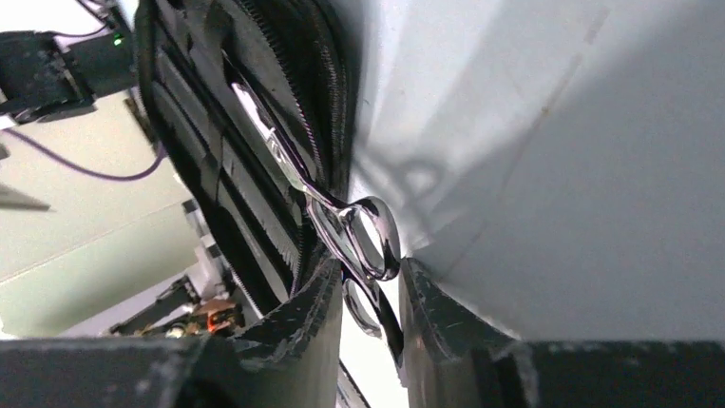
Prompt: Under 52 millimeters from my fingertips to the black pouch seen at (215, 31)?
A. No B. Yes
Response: A

